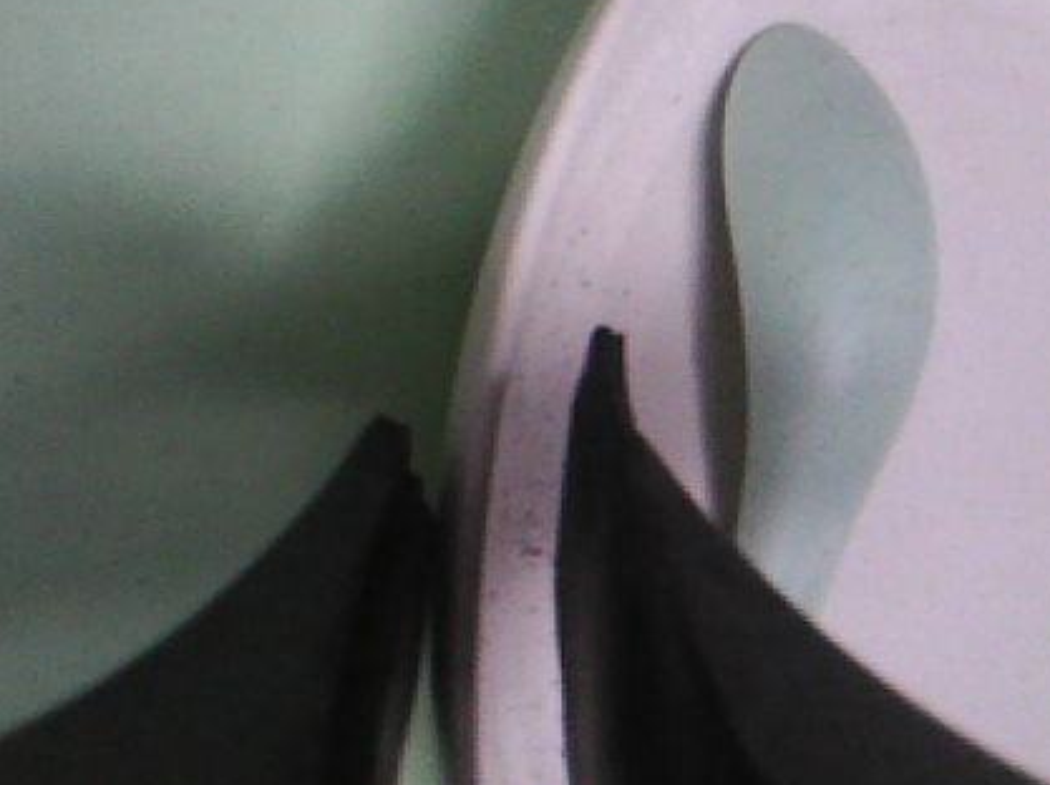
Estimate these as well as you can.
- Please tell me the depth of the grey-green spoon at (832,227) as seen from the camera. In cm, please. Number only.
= 16.4
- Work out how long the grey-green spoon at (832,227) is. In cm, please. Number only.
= 7.2
